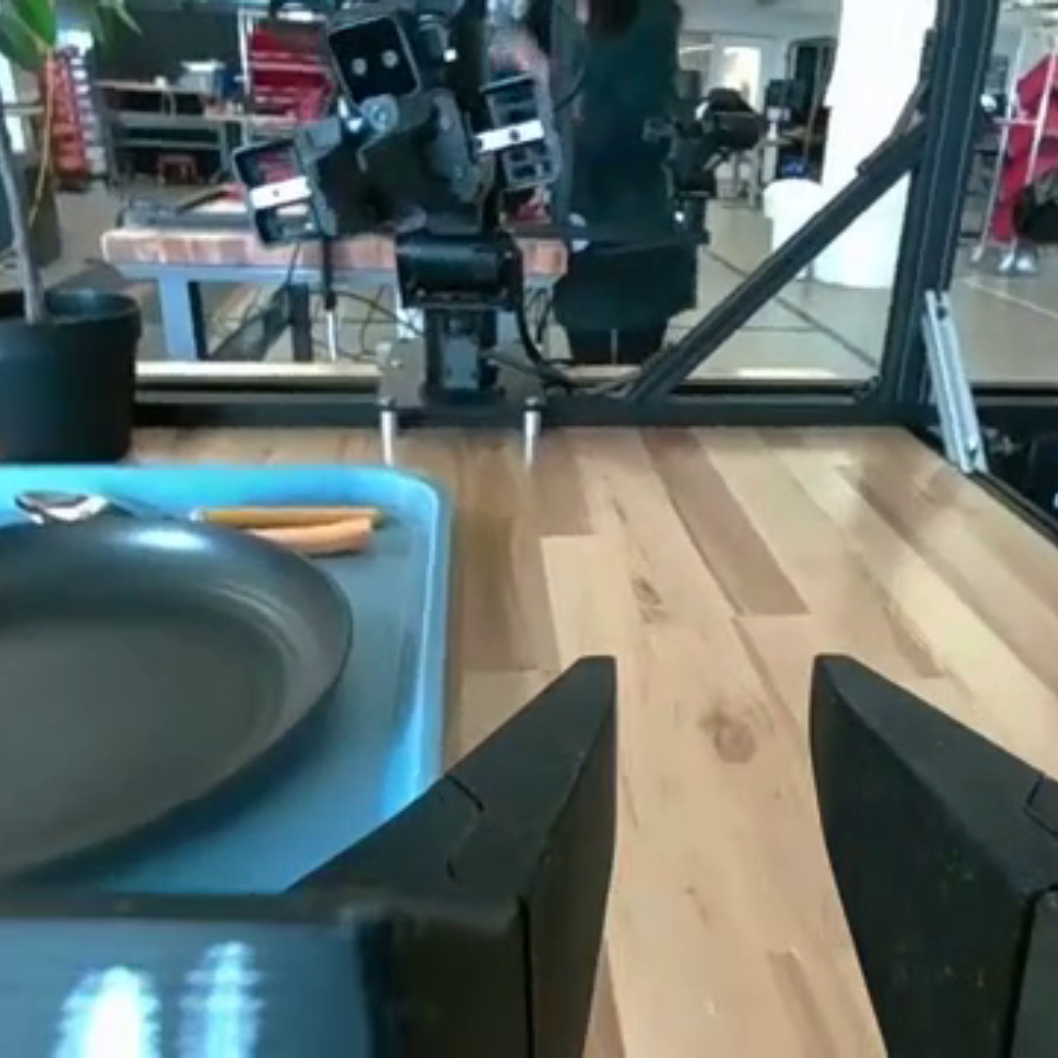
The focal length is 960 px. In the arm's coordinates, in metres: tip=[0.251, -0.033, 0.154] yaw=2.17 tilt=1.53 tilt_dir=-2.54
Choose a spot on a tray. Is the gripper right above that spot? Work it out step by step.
Tray: at (257, 839)
Going straight down, the gripper lands: below the image
Gap right in the image ≈ -0.137 m
Gap up in the image ≈ 0.168 m
Image right, in the arm's axes = (cos(yaw), sin(yaw)) = (cos(2.17), sin(2.17)) = (-0.564, 0.826)
Image up, in the arm's axes = (-sin(yaw), cos(yaw)) = (-0.826, -0.564)
Move = gap right × image right + gap up × image up = -0.137 × (-0.564, 0.826) + 0.168 × (-0.826, -0.564) = (-0.061, -0.208) m
New position = tip + move = (0.251, -0.033) + (-0.061, -0.208) = (0.190, -0.241) m
Distance to move = √((-0.061)² + (-0.208)²) = 0.217 m
Lined up (within 0.02 m)? 0.217 ≥ 0.02, so no
